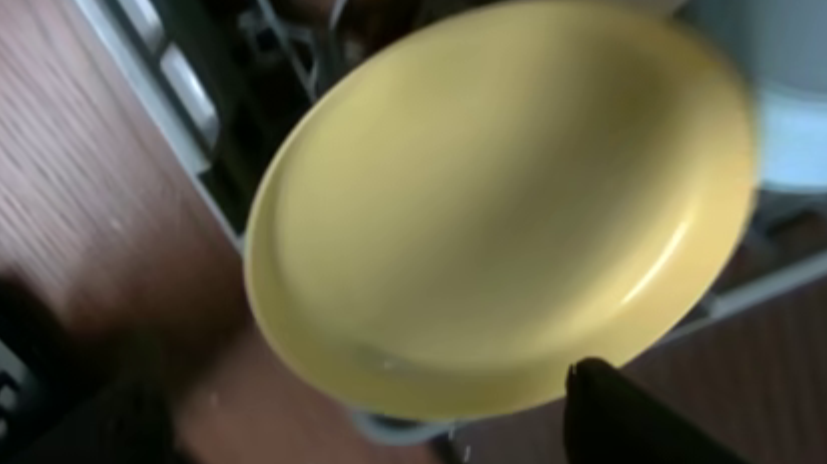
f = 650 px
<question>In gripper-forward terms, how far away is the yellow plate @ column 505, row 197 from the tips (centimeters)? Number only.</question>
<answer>14.4</answer>
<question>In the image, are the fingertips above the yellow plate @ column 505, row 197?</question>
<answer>no</answer>
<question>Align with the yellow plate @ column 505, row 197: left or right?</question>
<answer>right</answer>
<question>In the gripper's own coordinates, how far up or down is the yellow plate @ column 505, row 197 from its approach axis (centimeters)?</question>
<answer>down by 4.5</answer>
